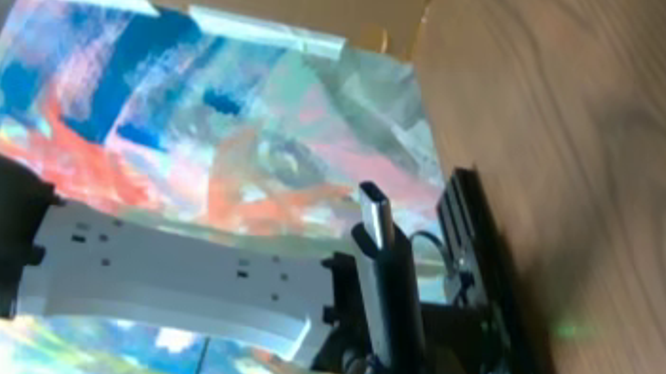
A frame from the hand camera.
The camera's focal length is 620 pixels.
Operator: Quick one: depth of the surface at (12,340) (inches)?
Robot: ~57.7in
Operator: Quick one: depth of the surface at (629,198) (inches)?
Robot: ~15.1in
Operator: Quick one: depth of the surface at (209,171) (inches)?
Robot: ~43.7in
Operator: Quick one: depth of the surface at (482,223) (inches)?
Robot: ~22.7in
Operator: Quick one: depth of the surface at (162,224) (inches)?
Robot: ~46.9in
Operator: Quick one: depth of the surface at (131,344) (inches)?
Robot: ~58.5in
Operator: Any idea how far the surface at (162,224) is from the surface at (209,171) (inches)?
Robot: ~6.4in
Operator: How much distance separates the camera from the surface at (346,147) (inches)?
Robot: ~42.3in
